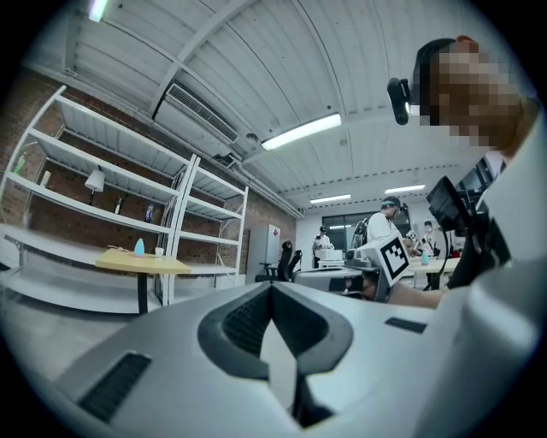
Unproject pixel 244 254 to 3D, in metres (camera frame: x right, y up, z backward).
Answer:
(-0.655, -0.793, -2.837)

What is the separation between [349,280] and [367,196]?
15.906ft

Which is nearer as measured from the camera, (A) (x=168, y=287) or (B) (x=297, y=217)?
(A) (x=168, y=287)

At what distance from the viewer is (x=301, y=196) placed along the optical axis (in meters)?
4.289

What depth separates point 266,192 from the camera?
3.369 meters

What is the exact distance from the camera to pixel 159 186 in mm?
1047

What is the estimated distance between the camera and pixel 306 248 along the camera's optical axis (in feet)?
16.664

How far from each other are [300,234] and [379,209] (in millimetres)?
3249

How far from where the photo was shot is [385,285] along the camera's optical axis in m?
0.139

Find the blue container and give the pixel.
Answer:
(138,247)

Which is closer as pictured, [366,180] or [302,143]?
[302,143]

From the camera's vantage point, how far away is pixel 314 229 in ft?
16.887

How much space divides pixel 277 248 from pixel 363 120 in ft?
9.558

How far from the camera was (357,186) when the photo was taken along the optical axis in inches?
117.76

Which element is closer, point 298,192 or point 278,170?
point 278,170

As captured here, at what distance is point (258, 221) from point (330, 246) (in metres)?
1.952

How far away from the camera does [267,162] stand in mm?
2779

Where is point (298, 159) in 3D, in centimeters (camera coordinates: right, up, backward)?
(55.4, 129.1, -259.4)
